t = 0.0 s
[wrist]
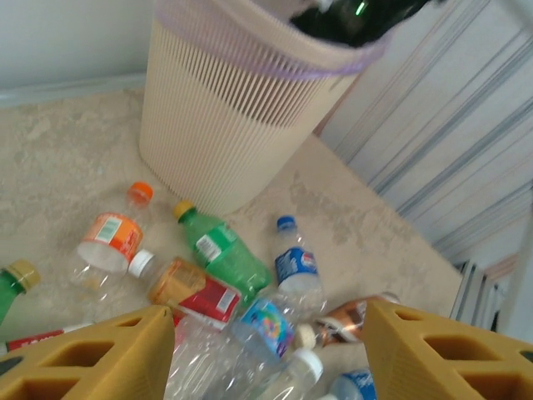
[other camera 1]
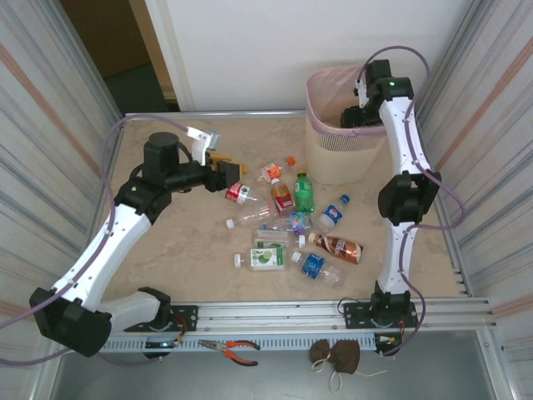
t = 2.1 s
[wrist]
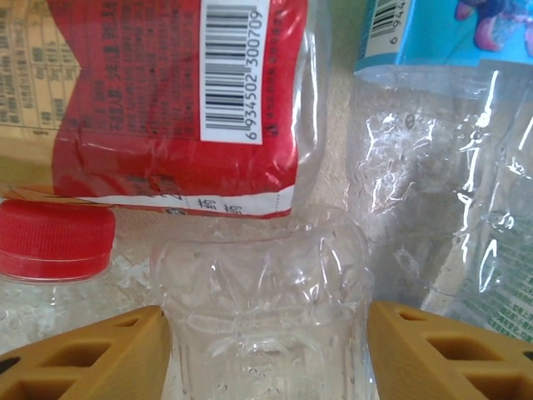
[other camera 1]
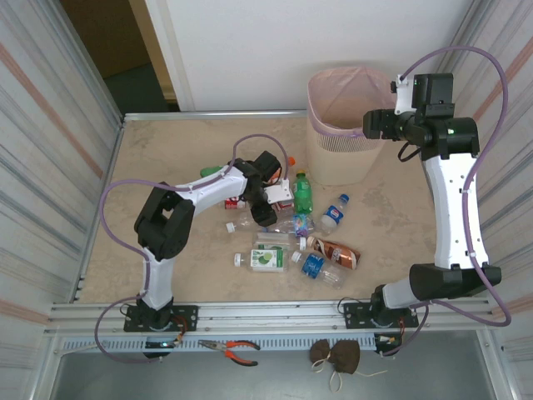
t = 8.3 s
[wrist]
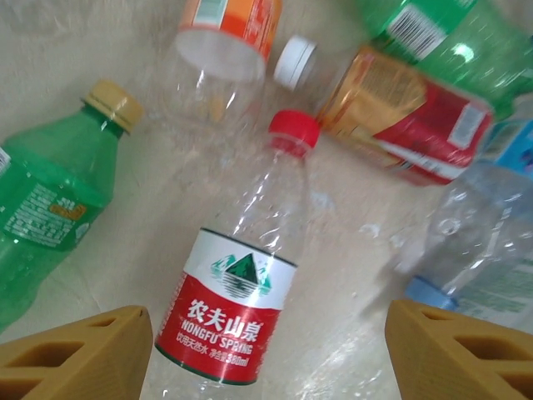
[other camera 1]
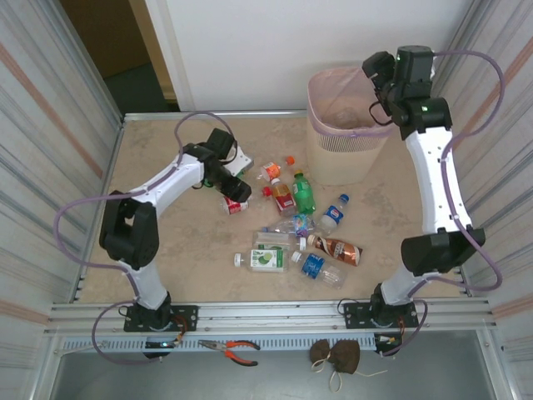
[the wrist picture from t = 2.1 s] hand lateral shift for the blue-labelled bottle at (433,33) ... right by 0.04 m
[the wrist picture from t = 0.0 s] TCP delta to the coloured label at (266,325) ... right by 0.00 m / down by 0.22 m / forward by 0.20 m
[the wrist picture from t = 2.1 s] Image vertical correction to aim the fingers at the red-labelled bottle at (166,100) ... up
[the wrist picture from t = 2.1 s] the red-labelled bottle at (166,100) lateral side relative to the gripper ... left
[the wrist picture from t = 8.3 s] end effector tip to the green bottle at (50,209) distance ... 0.13 m
